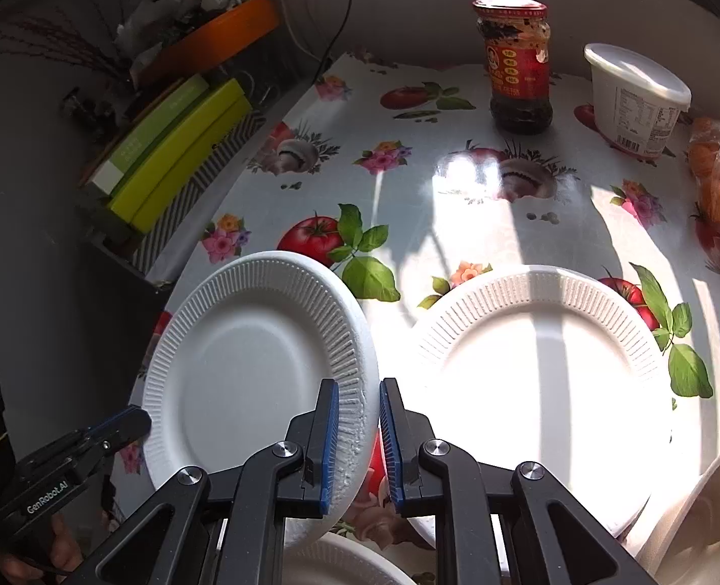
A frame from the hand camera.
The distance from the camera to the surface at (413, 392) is 17 cm.
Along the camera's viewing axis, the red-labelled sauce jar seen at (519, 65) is 19 cm out.
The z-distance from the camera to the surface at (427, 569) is 12 cm.
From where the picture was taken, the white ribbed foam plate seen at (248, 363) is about 16 cm away.
